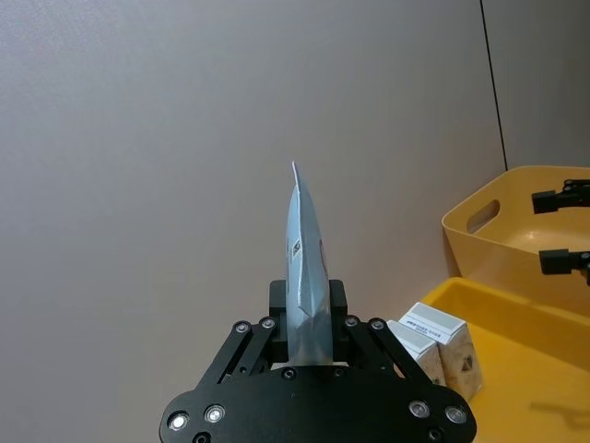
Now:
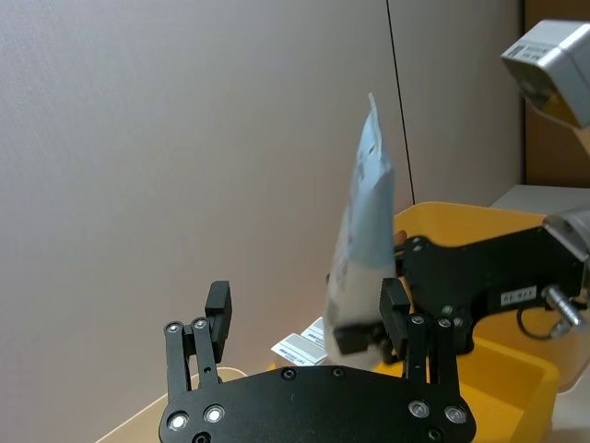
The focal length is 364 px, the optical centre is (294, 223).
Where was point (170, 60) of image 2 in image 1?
[249, 53]
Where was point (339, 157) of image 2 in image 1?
[424, 130]
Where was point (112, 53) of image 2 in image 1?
[195, 55]
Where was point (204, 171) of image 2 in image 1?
[290, 162]
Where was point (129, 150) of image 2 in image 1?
[219, 151]
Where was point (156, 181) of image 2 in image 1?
[246, 178]
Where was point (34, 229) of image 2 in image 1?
[144, 237]
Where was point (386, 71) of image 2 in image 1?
[473, 25]
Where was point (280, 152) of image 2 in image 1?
[363, 133]
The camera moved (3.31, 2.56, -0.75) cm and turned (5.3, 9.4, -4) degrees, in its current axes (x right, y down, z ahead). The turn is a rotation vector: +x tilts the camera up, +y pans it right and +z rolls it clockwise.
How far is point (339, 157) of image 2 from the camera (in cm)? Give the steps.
In image 1: (424, 130)
Lens distortion: small
Corrected for the turn = (424, 130) rotated by (-5.3, -9.4, 4) degrees = (363, 175)
Shift in x = 363 − 339 = 24 px
Pixels from centre = 363 − 294 = 69 px
Depth = (focal length × move right − pixels from centre × move ahead) ÷ shift = (364 × 3.31 − 69 × (-0.75)) ÷ 24 = (1204.84 − (-51.75)) ÷ 24 = 1256.59 ÷ 24 = 52.4 cm
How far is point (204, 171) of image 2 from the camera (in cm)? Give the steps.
In image 1: (290, 162)
Lens distortion: small
Corrected for the turn = (290, 162) rotated by (-5.3, -9.4, 4) degrees = (233, 193)
Shift in x = 233 − 204 = 29 px
Pixels from centre = 233 − 294 = -61 px
Depth = (focal length × move right − pixels from centre × move ahead) ÷ shift = (364 × 3.31 − (-61) × (-0.75)) ÷ 29 = (1204.84 − 45.75) ÷ 29 = 1159.09 ÷ 29 = 40.0 cm
